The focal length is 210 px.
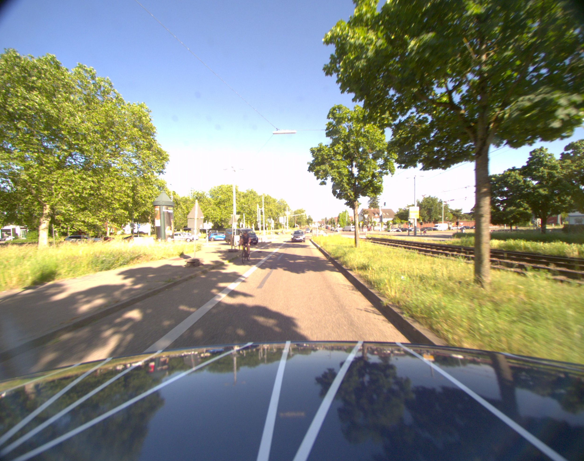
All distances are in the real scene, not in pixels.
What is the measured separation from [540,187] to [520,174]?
5036 millimetres

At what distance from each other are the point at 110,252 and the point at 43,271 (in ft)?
6.14

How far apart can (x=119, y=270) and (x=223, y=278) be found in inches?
183

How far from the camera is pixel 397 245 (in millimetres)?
20797

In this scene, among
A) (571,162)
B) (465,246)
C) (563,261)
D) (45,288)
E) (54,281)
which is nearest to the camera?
(45,288)

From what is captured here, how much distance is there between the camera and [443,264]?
7.53 m

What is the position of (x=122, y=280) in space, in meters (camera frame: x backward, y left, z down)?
(-7.10, 5.70, 1.70)

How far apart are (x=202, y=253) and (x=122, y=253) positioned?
6432 millimetres

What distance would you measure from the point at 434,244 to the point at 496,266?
444 inches

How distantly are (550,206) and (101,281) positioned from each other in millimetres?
49233

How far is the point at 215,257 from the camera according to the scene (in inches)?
530

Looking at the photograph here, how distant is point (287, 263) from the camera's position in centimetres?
1110

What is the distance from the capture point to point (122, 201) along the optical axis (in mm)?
20794

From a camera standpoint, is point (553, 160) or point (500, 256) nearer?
point (500, 256)

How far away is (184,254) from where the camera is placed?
46.7 feet

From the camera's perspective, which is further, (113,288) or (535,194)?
(535,194)

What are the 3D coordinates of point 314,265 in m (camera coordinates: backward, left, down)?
(-10.12, -1.09, 1.64)

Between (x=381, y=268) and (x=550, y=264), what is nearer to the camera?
(x=381, y=268)

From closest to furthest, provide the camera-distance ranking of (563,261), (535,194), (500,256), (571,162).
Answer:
(563,261) → (500,256) → (535,194) → (571,162)

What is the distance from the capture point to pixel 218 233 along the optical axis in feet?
130

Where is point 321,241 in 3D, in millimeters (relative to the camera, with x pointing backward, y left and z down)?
(-20668, -2863, 1086)

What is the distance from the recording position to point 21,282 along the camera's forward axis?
6.04 metres
